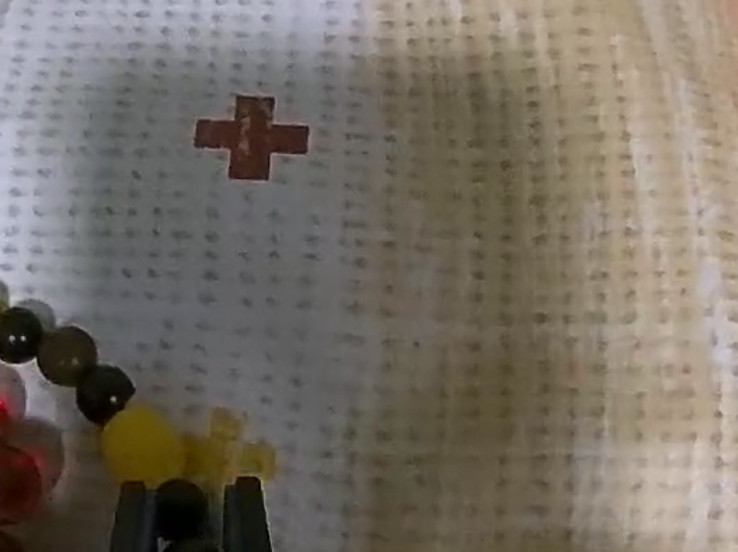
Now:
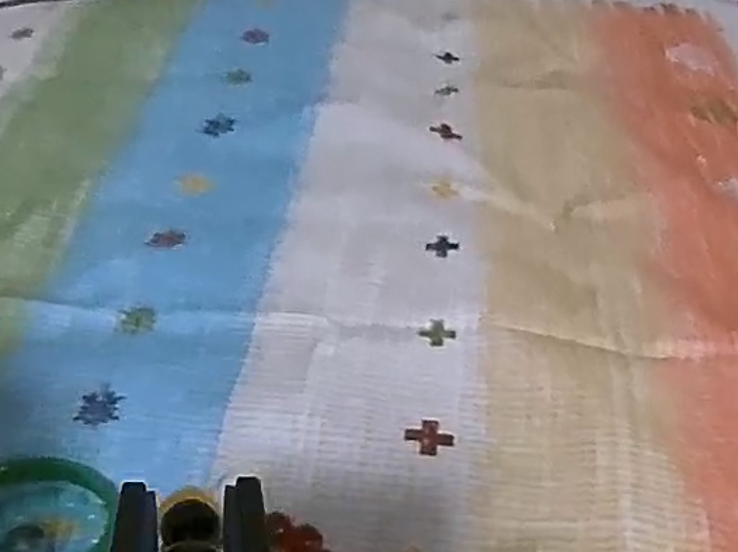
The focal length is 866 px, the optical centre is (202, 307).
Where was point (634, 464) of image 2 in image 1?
[710, 181]
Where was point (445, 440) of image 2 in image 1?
[289, 140]
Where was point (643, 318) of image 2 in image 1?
out of view
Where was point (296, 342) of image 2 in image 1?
out of view
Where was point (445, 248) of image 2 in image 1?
out of view
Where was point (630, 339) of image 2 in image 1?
out of view
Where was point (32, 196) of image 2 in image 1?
out of view
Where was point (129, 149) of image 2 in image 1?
out of view
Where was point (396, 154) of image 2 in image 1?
out of view
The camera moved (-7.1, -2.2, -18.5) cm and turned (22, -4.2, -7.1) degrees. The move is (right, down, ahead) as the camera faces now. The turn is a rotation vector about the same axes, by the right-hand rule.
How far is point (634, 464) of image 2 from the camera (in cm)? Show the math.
Match in image 1: (710, 181)
Lens distortion: too large to triangulate
Depth by eye ≈ 31.5 cm
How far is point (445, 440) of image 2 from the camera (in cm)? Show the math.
Match in image 1: (289, 140)
Lens distortion: too large to triangulate
Depth by eye ≈ 33.9 cm
